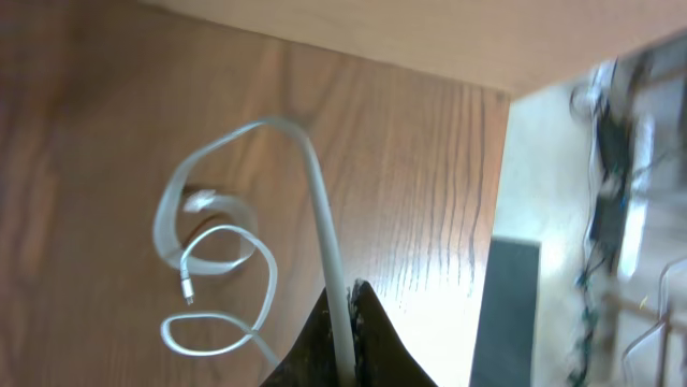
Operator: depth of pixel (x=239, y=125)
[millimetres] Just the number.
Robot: 355
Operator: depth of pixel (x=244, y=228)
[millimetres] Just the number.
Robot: 353
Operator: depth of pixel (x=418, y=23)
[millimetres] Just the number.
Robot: 298
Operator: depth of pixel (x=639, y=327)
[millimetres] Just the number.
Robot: 1285
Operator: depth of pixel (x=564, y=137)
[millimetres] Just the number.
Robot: 1270
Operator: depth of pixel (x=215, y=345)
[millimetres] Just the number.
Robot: 345
